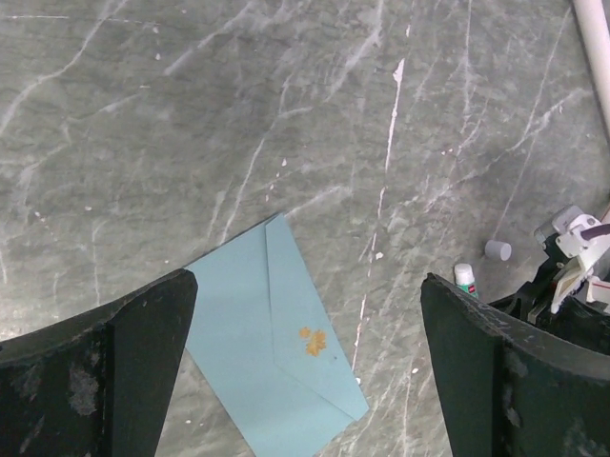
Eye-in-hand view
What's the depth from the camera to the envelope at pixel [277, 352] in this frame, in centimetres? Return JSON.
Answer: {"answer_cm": 34}
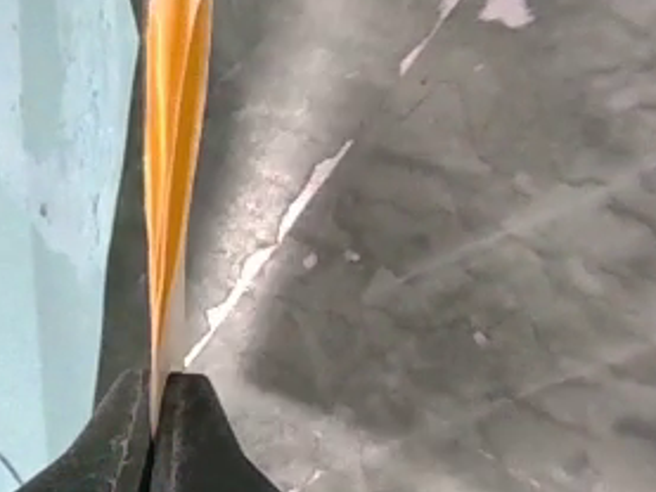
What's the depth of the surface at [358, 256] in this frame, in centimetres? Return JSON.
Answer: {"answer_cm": 21}
